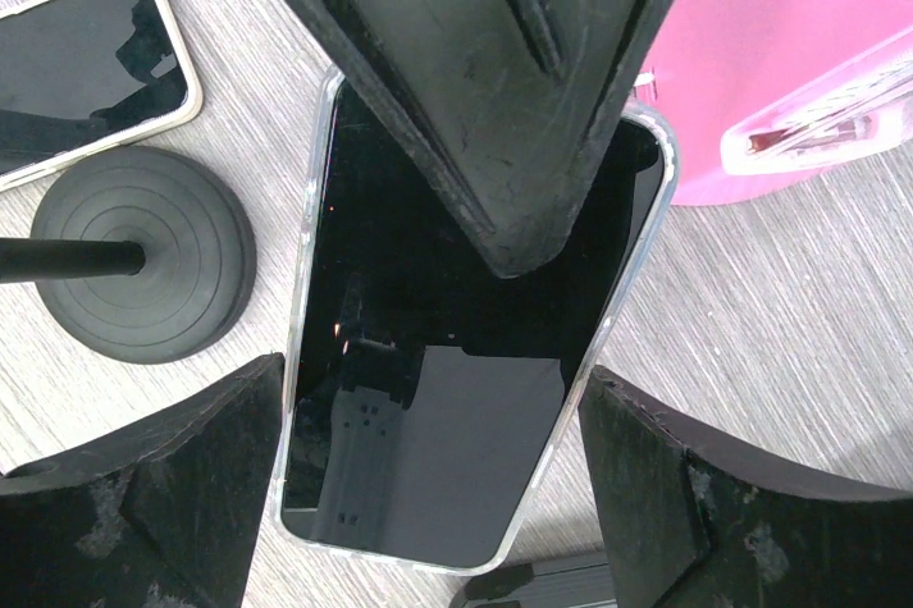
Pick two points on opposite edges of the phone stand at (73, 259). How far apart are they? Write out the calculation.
True size ≈ 8.9 cm
Edges: (57, 321), (102, 154)
Apparent size = √((102 − 57)² + (321 − 154)²) = 173 px
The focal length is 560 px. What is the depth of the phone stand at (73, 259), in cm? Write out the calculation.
Depth = focal length × true size / apparent size = 560 × 8.9 / 173 = 28.8 cm
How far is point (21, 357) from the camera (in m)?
0.299
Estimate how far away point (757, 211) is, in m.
0.301
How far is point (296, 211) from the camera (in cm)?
29.5
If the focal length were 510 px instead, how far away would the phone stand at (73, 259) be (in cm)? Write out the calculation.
Depth = focal length × true size / apparent size = 510 × 8.9 / 173 = 26.2 cm
